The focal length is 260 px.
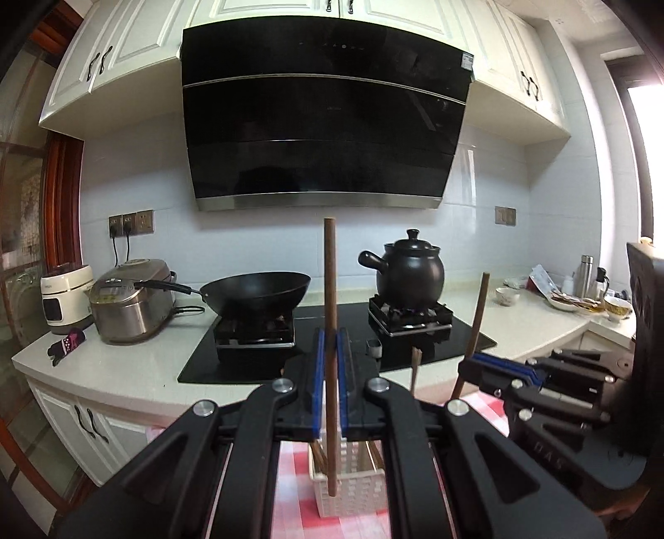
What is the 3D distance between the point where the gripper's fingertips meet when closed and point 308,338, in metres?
0.561

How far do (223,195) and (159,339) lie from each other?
504 millimetres

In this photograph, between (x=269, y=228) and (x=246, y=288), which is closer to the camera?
(x=246, y=288)

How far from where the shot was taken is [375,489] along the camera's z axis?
0.233 meters

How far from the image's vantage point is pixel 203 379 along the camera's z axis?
1.524ft

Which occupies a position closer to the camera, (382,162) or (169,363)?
(169,363)

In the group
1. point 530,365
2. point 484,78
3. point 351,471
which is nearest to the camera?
point 530,365

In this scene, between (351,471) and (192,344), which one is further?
(192,344)

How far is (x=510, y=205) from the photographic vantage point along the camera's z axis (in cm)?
109.0

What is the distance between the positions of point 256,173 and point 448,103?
67.3 cm

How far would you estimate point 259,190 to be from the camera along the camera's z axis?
2.562ft

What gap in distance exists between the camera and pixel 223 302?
0.561 meters

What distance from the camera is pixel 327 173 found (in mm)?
781

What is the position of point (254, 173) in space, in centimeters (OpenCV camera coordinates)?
(-24.0, -31.3, 73.8)

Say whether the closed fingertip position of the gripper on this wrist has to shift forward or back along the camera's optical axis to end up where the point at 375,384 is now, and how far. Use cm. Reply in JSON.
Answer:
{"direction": "back", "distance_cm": 4.9}

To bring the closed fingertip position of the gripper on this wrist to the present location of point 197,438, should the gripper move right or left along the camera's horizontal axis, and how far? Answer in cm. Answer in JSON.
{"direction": "left", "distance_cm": 3.8}

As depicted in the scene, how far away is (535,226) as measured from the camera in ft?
3.588

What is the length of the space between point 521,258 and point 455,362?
3.498 ft

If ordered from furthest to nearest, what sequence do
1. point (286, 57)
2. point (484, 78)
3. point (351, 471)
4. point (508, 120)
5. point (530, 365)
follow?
point (508, 120) → point (484, 78) → point (286, 57) → point (351, 471) → point (530, 365)

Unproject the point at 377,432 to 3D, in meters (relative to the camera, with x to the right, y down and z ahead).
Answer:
(0.015, 0.051, 0.069)

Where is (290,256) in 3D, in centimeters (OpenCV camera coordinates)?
(-15.3, -6.4, 96.2)

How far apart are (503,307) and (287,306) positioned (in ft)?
2.670

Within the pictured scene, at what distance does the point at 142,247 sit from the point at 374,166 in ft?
3.120

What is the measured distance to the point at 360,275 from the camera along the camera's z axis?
102.7 cm

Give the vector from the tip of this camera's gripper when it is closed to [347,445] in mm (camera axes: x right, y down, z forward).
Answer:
(24, 210, 172)

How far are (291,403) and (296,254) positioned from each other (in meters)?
0.901

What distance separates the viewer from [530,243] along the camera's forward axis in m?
1.142
